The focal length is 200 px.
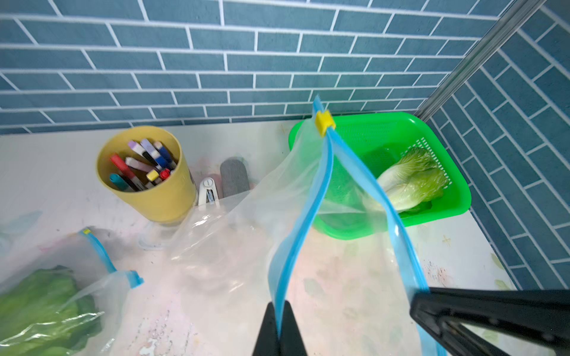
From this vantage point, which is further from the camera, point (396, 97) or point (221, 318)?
point (396, 97)

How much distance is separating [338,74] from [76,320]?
0.666m

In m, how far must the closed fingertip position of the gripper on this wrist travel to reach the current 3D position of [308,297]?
0.333

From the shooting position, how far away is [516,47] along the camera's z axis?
46.7 cm

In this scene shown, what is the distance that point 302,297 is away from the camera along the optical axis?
388 mm

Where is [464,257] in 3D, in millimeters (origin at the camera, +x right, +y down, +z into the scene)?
(450, 150, 482)

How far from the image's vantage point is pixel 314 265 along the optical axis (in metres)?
0.416

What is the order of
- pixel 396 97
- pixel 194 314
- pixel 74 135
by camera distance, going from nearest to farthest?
pixel 194 314, pixel 74 135, pixel 396 97

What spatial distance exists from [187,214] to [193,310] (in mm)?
166

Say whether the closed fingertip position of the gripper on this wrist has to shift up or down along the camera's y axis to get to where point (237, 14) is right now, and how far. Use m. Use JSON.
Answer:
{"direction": "up", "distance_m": 0.346}

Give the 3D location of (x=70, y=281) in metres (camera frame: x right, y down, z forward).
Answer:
(-0.318, 0.129, 0.303)

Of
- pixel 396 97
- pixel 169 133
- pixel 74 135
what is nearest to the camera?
pixel 169 133

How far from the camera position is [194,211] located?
1.356ft

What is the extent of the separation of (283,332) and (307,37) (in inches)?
19.31

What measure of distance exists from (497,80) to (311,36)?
494 millimetres

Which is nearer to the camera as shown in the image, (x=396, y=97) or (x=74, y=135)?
(x=74, y=135)

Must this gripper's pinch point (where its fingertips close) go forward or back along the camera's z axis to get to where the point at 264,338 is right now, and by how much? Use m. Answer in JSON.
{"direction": "back", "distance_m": 0.025}

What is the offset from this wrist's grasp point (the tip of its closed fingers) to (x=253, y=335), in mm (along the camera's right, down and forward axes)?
(-43, 188, 257)

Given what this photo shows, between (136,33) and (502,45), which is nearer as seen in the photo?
(136,33)

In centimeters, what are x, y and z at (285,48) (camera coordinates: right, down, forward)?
(1.4, -28.5, 42.6)

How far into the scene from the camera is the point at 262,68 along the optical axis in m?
0.454

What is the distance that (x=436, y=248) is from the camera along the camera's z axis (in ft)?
1.575

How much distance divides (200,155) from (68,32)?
10.81 inches

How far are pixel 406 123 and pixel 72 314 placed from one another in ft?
2.405

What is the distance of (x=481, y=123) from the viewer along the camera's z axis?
548 mm

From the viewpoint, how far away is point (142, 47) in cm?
37.0

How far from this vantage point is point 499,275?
48.3 centimetres
